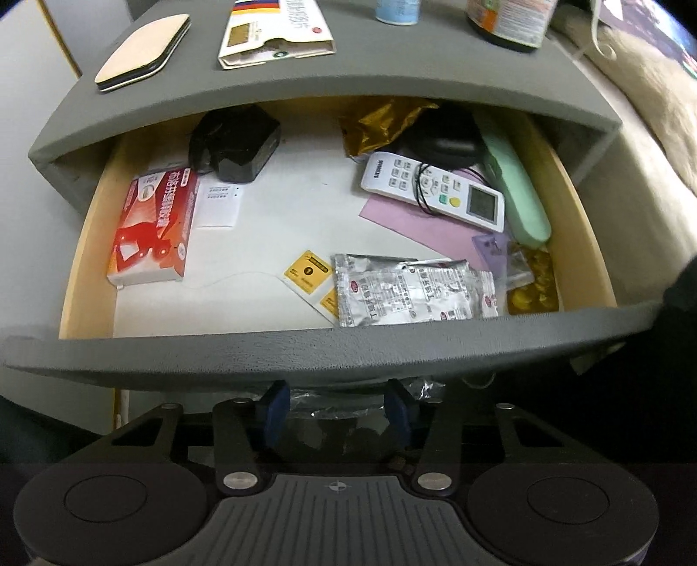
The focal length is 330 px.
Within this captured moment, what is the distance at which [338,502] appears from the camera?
54mm

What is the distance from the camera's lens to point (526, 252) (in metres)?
0.272

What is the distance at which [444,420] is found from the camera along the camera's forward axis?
0.085m

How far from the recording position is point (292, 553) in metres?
0.041

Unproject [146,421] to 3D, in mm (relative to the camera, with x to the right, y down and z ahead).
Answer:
(-59, 33, 80)

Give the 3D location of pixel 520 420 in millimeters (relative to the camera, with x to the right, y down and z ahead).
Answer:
(52, 33, 82)

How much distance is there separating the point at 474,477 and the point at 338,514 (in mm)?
31

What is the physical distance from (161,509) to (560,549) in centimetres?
7.1

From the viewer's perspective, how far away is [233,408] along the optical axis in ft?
0.304

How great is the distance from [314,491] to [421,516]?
0.070 feet

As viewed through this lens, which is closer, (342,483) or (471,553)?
(471,553)

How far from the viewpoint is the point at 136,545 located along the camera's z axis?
0.114 feet

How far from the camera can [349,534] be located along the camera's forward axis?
0.149 ft

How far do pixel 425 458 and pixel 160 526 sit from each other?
0.057 metres

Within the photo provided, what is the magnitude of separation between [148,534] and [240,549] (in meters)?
0.017

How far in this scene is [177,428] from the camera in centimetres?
7.8

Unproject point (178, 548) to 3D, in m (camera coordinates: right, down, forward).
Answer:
(-0.027, 0.039, 0.037)

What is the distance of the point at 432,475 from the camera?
6.1 cm

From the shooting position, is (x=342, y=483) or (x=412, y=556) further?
(x=342, y=483)
